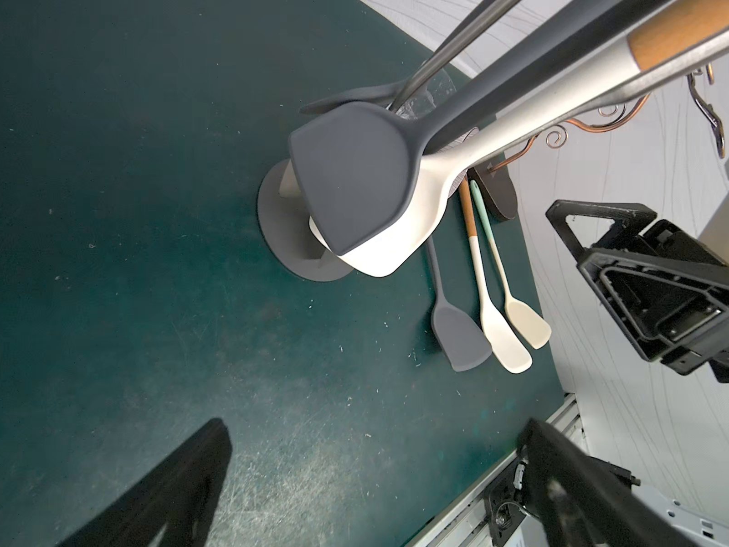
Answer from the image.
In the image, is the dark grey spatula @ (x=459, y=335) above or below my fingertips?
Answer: Above.
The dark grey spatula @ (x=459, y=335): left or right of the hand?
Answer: Right.
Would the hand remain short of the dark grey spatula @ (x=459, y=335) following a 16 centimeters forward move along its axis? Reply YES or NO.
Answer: YES.
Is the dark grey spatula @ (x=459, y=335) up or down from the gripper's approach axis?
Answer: Down.
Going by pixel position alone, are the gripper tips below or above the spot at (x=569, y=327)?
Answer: Below.
